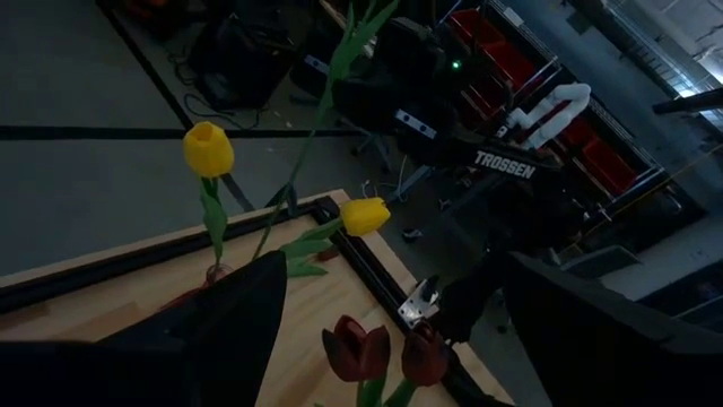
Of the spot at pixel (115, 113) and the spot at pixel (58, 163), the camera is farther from the spot at pixel (115, 113).
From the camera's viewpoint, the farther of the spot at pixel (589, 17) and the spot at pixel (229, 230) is the spot at pixel (589, 17).
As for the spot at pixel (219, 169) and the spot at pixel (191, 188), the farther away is the spot at pixel (191, 188).
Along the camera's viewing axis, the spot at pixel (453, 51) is 40 cm out.
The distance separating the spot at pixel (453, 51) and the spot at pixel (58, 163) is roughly 167 cm.
